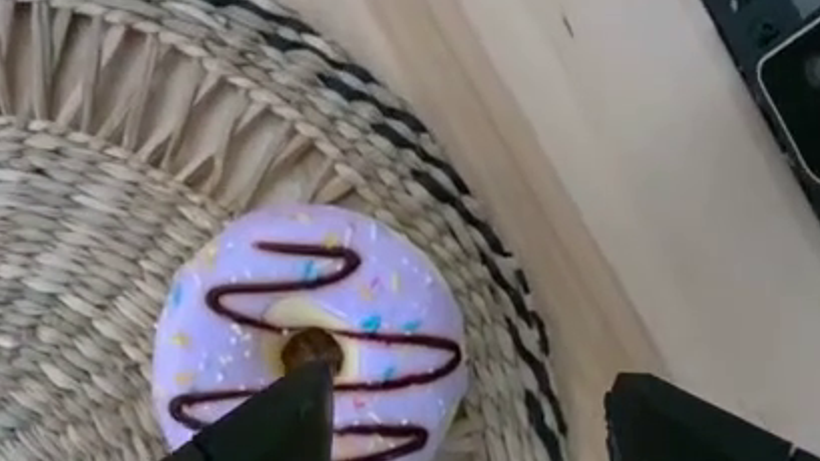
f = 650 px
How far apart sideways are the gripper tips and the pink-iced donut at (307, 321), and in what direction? Left 38 millimeters.
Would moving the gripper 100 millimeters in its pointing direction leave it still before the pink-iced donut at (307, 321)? Nope.
